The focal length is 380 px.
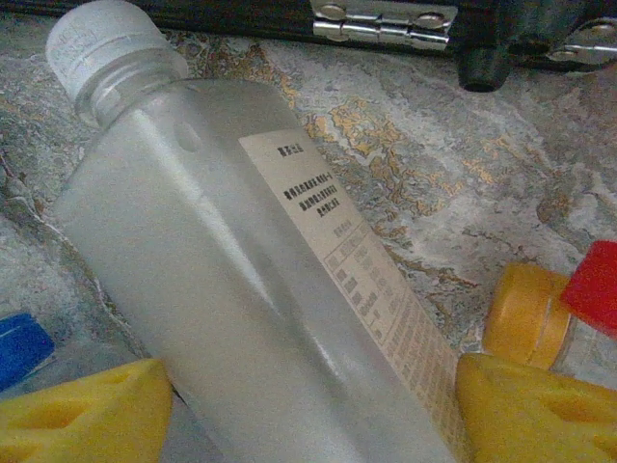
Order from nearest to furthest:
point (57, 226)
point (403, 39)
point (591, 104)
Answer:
point (403, 39) → point (591, 104) → point (57, 226)

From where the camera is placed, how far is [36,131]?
0.146 m

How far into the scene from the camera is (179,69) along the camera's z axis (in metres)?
0.097

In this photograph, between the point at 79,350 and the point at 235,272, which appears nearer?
the point at 235,272

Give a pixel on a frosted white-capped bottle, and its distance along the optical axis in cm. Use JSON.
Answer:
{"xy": [241, 289], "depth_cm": 7.2}

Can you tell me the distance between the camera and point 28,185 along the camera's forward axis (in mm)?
150

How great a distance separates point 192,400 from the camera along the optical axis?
90 millimetres

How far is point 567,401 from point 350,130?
0.095m

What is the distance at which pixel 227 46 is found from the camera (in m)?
0.130

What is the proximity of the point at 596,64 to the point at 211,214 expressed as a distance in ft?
0.335

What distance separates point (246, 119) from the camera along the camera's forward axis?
82 millimetres

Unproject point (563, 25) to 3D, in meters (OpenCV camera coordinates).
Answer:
(0.047, -0.038, 0.069)

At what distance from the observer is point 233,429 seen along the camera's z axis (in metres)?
0.084

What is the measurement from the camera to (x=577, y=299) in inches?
3.60

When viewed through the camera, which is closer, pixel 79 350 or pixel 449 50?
pixel 449 50

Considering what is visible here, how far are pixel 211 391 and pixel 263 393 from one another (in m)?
0.015

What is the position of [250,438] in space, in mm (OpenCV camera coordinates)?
(-13, 45, 82)

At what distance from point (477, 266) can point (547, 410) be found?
0.225ft
